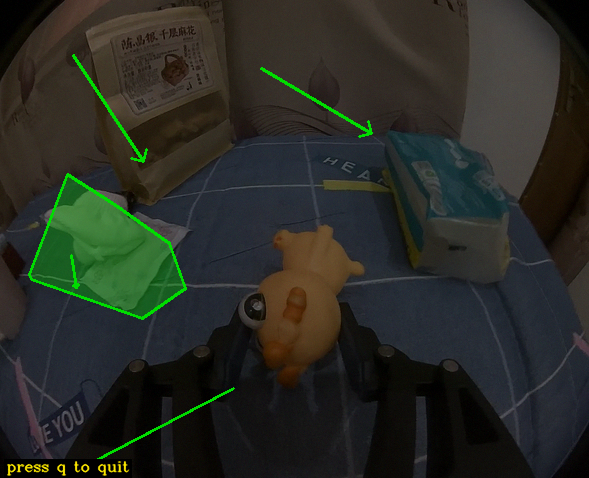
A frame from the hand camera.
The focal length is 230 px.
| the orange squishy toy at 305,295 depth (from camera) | 94 millimetres |
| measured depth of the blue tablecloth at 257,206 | 214 millimetres |
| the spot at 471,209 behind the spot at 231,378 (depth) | 54 millimetres |
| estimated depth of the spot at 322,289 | 100 millimetres |
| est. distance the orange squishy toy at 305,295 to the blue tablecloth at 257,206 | 140 millimetres |
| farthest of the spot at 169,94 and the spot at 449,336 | The spot at 169,94 |
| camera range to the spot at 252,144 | 321 millimetres |
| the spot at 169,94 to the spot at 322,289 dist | 273 millimetres |
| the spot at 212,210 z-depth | 212 millimetres |
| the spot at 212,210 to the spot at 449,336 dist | 229 millimetres |
